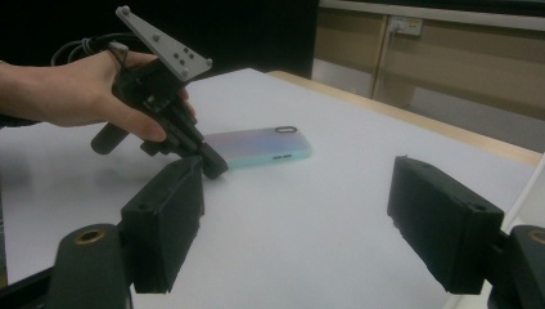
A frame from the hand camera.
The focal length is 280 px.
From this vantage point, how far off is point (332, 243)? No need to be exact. 24 centimetres.
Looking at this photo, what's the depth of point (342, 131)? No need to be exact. 42 centimetres.
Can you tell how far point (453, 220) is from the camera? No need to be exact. 7 centimetres.
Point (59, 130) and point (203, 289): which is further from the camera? Point (59, 130).
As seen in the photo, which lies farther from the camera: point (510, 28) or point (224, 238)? Point (510, 28).
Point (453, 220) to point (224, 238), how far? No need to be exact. 20 centimetres.
